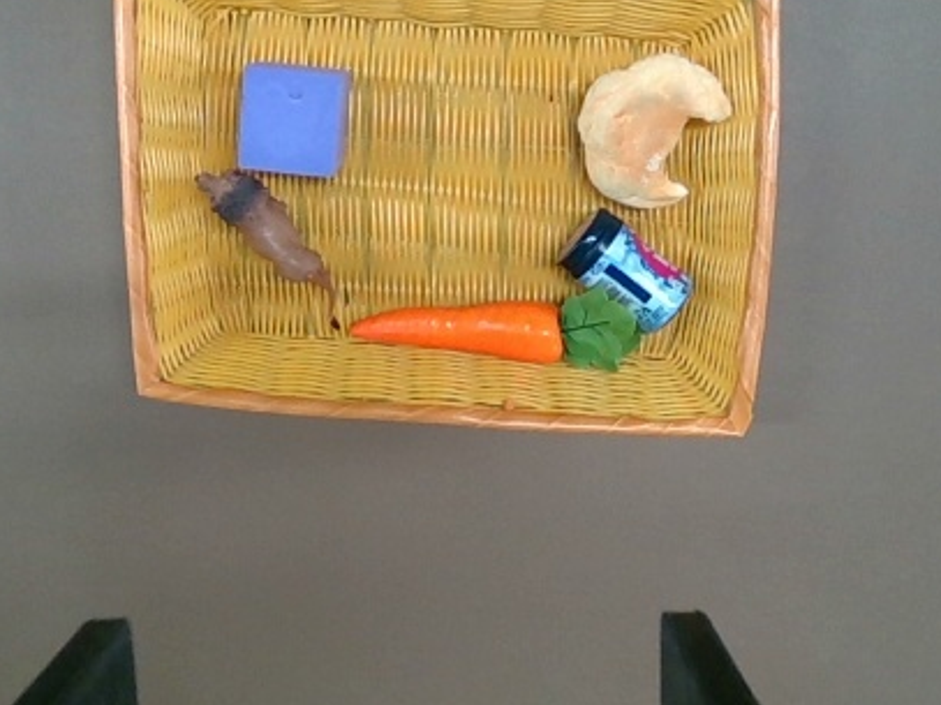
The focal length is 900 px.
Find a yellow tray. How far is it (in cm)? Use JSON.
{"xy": [158, 160], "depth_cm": 56.1}
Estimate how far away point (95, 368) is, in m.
0.631
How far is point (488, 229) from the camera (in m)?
0.607
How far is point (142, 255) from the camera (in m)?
0.552
